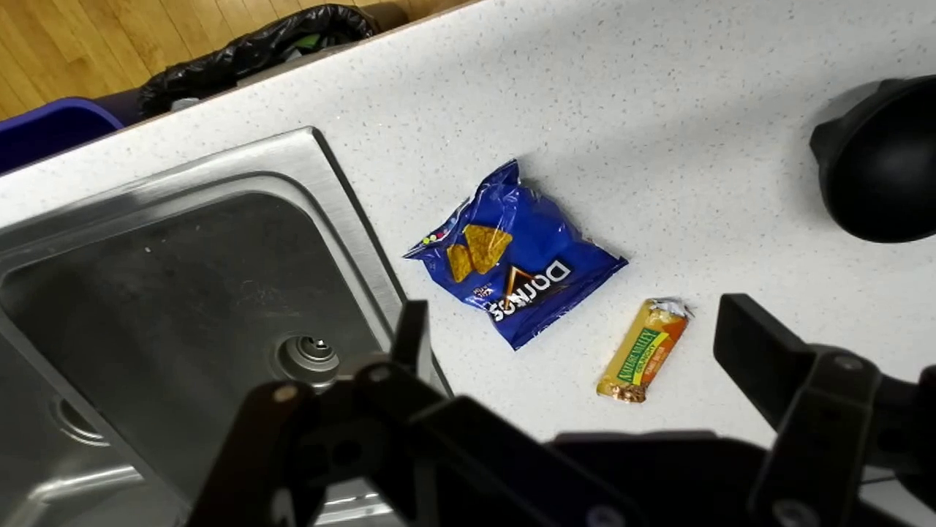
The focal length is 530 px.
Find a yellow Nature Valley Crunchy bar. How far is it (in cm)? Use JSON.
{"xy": [643, 350], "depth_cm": 50.6}
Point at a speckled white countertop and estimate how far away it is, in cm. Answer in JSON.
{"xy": [716, 94], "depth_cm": 40.7}
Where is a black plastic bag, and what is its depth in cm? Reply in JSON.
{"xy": [248, 58], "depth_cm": 81.3}
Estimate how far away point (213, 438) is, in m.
0.77
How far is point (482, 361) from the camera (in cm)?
55.3
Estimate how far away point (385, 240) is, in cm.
48.4
